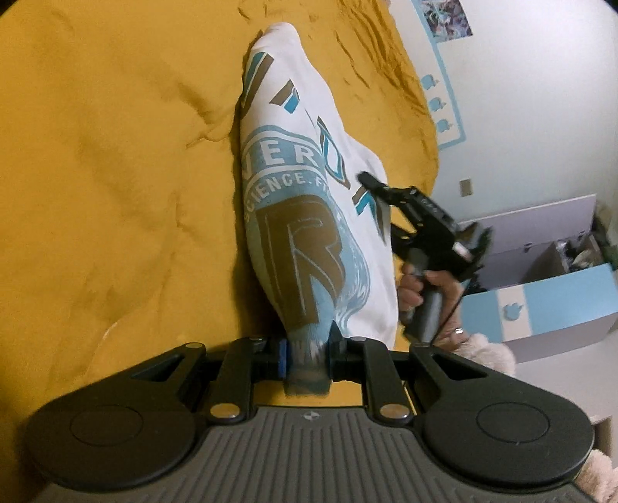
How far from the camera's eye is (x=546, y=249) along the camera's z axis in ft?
5.632

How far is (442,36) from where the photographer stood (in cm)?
94.8

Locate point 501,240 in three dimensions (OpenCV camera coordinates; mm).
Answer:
(1390, -173, 1787)

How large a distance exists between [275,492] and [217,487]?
0.036 ft

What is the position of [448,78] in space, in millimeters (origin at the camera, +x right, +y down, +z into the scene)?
(697, -931, 1132)

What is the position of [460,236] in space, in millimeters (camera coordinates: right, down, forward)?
(192, -35, 336)

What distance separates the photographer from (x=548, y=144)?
4.645 ft

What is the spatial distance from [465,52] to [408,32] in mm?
322

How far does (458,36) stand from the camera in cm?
92.9

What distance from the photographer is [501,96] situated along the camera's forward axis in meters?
1.171

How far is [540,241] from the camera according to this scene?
1699 mm

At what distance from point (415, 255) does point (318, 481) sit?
1.127ft

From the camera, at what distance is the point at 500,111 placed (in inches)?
49.37

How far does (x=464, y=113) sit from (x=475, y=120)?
9.6 centimetres

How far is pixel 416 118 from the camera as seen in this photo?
3.695 ft

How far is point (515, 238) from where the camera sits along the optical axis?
1.748 metres

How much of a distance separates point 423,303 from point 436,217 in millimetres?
107
